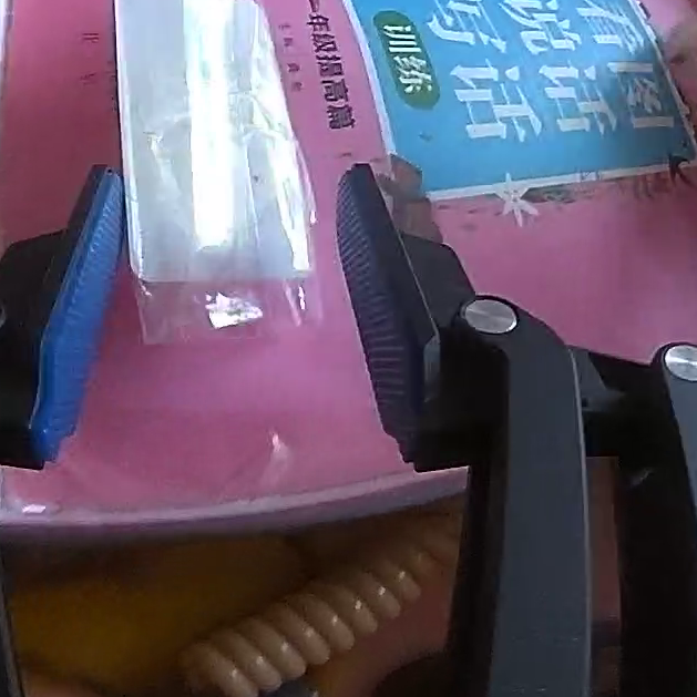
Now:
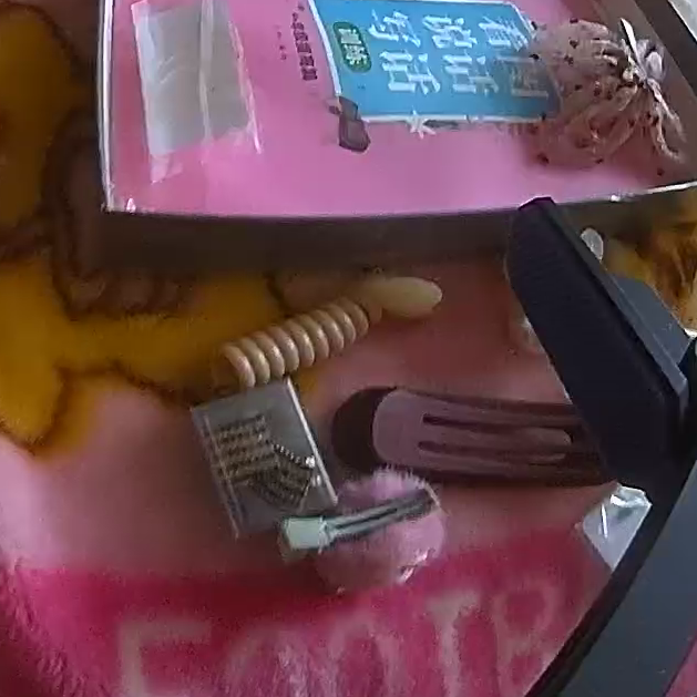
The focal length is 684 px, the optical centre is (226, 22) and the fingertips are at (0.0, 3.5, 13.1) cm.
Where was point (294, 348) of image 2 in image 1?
[315, 637]
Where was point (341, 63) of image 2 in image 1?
[392, 92]
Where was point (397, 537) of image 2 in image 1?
out of view
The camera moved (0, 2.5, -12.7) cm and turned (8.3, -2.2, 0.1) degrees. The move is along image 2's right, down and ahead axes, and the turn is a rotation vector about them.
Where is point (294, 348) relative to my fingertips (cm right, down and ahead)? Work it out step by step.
Match in image 1: (315, 637)
Lens distortion: too large to triangulate
Depth by eye ≈ 19.5 cm
Right of the camera ≈ 2.1 cm
Down from the camera ≈ 10.2 cm
Offset = (right, down, depth) − fingertips = (2.1, 10.2, 19.5) − (0.0, 3.5, 13.1) = (2.1, 6.7, 6.4) cm
Would the fingertips close on that exact spot? no
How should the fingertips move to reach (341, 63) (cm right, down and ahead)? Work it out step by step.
Match in image 1: (392, 92)
Lens distortion: small
Corrected for the turn = (392, 92) rotated by (-8.3, 2.2, -0.1) degrees = (425, 195)
Shift in y = 195 − 63 = 132 px
Pixels from centre = 195 − 22 = 173 px
Depth = (focal length × move down − pixels from centre × move ahead) ÷ shift = (684 × 2.5 − 173 × (-12.7)) ÷ 132 = (1710 − (-2197.1)) ÷ 132 = 3907.1 ÷ 132 = 29.6 cm
Right of the camera = (x − centre x) × depth ÷ focal length = (341 − 226) × 29.6 ÷ 684 = 5.0 cm
Down from the camera = (y − centre y) × depth ÷ focal length = (63 − 22) × 29.6 ÷ 684 = 1.8 cm
Offset = (right, down, depth) − fingertips = (5.0, 1.8, 29.6) − (0.0, 3.5, 13.1) = (5.0, -1.7, 16.5) cm
Would the fingertips close on that exact spot? no
